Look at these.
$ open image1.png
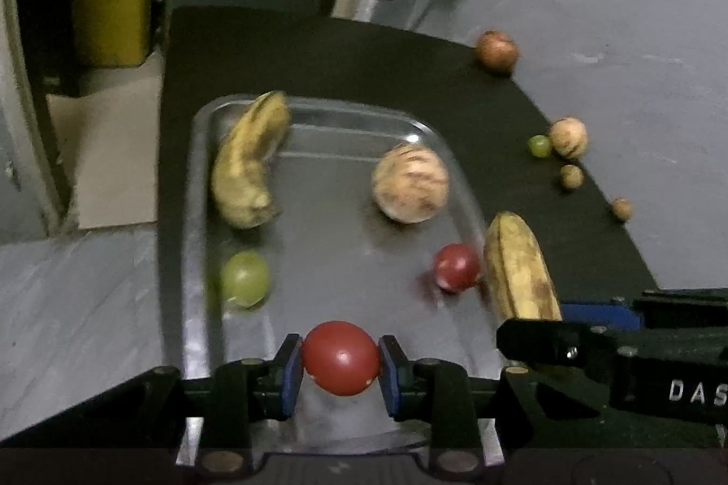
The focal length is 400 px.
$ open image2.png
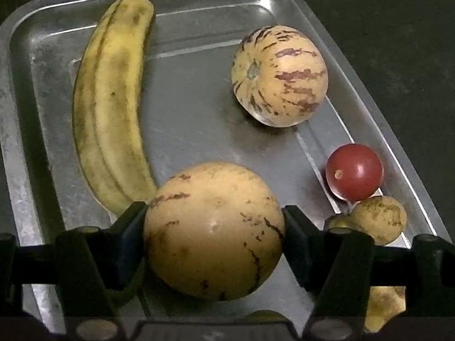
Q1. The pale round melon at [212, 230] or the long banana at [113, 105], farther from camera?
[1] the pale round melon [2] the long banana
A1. 2

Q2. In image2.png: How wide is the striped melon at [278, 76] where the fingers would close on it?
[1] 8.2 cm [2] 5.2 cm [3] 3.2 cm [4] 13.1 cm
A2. 2

